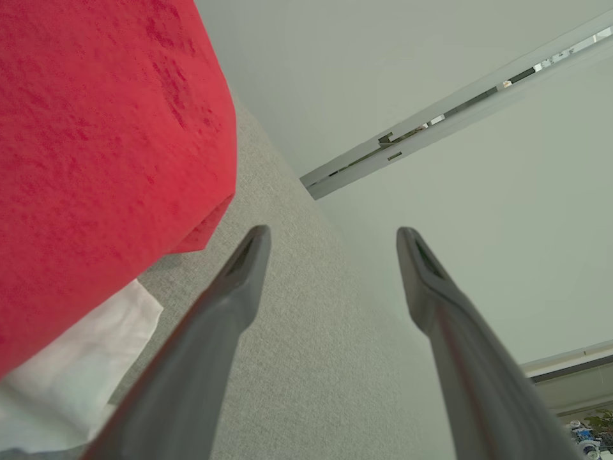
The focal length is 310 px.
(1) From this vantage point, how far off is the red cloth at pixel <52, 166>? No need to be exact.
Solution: Its depth is about 128 mm.
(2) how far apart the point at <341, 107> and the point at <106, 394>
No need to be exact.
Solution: About 678 mm, straight-line.
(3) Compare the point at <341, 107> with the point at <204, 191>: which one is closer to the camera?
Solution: The point at <204, 191> is closest.
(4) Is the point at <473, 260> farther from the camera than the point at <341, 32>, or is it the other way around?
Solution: It would be the point at <473, 260>.
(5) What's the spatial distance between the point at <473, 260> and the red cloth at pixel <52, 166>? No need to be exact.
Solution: They're about 974 mm apart.
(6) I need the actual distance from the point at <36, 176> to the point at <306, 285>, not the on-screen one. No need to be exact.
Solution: About 258 mm.
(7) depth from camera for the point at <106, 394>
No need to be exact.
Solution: 123 mm.
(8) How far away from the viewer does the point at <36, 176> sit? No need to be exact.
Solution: The camera is 124 mm from the point at <36, 176>.
